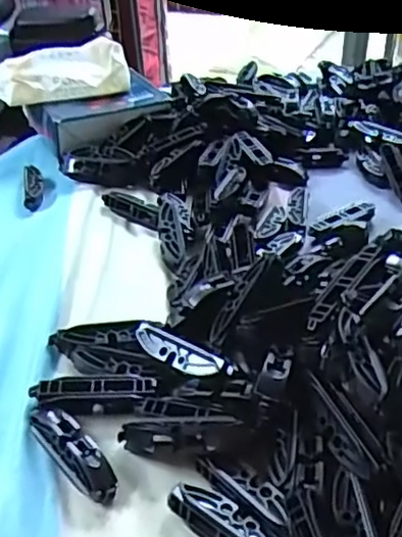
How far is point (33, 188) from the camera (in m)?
0.668
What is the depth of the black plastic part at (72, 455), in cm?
38.6
